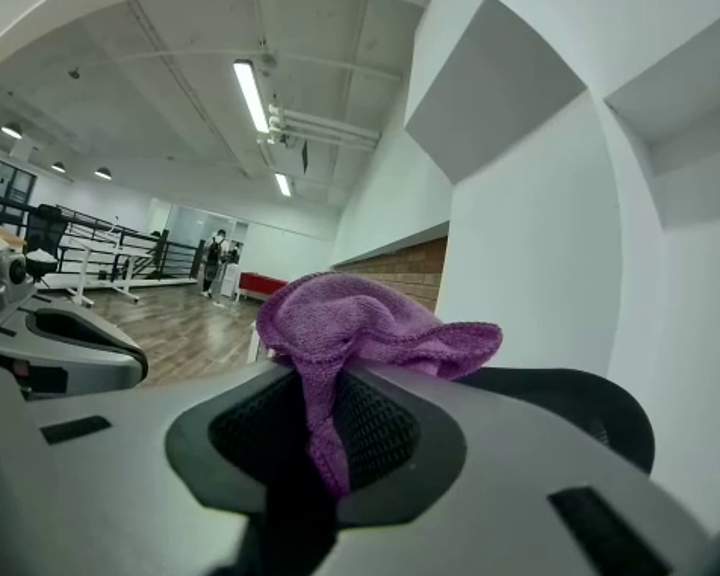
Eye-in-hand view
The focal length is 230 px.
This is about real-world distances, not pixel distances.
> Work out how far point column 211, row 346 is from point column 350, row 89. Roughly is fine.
3.3 metres
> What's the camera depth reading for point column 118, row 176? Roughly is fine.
2.7 metres
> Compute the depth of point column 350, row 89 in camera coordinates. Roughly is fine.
1.8 metres
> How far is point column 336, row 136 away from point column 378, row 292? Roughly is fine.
2.9 metres
